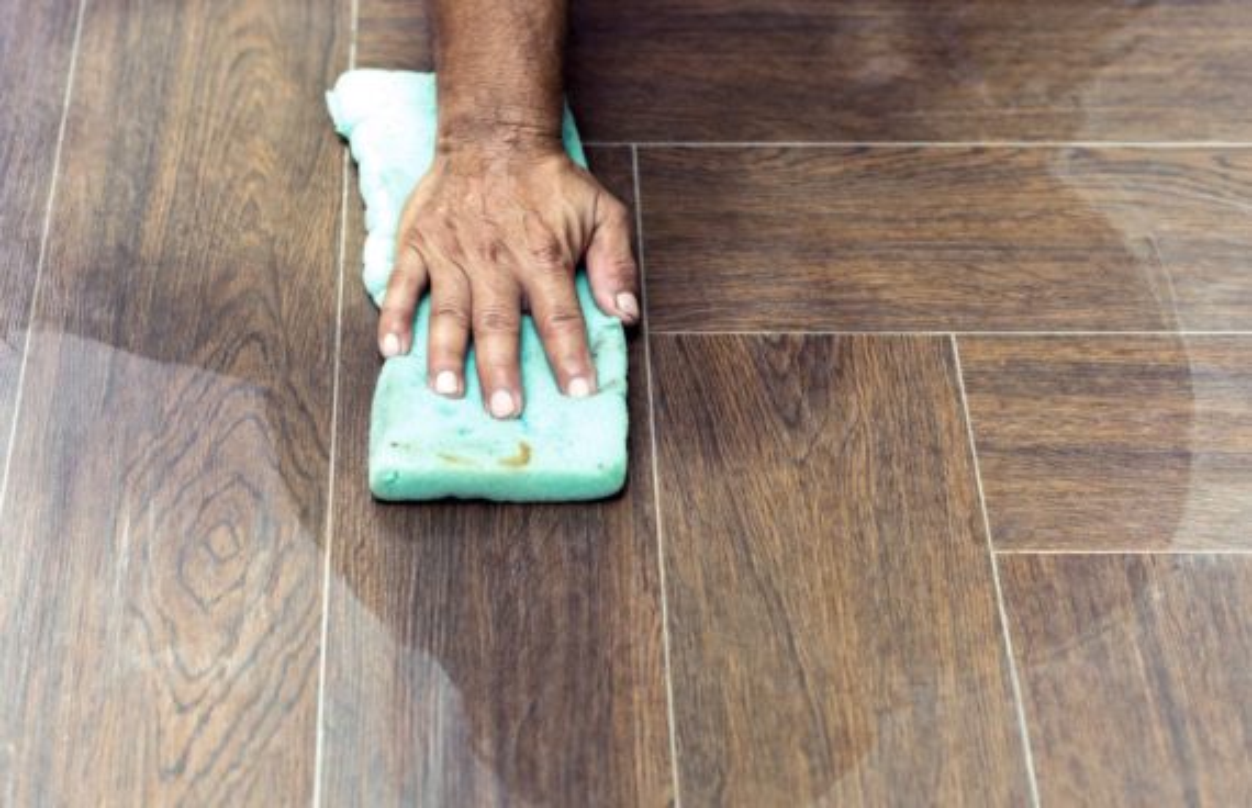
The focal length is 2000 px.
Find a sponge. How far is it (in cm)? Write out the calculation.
Position in the image: (460, 427)
Edges: (354, 71), (534, 501)
Apparent size = √((534 - 354)² + (501 - 71)²) = 466 px
Real size ≈ 26.0 cm
Distance from the camera = focal length × real size / apparent size = 2000 × 26.0 / 466 = 111.6 cm
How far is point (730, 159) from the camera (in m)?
1.26
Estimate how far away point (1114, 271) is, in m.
1.23
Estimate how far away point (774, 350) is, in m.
1.18
